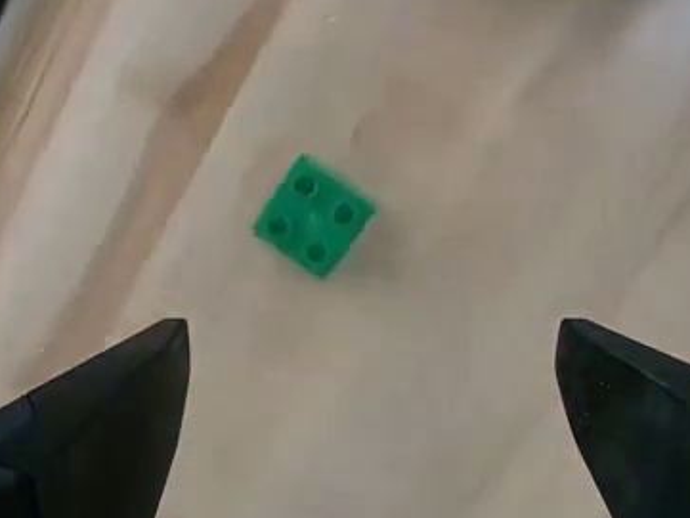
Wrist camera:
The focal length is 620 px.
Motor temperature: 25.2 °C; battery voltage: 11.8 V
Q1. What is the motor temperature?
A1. The motor temperature is 25.2 °C.

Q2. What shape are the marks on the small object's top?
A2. Small round circles

Q3. Is the gap between the camera and pixel [377, 69] smaller than 50 cm?
A3. yes

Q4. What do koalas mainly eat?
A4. Koalas mainly eat eucalyptus leaves.

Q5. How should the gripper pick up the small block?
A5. Line the fingers up with two opposite sides of the block and close them gently.

Q6. whether the small green brick at [316, 216] is farther from the viewer than pixel [274, 461]
A6. no

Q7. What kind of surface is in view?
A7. It is a pale wooden surface with visible grain.

Q8. I'm wondering how far the small green brick at [316, 216] is from the wooden table at [511, 180]. A rough figure will do.
A8. My estimate is 7 cm.

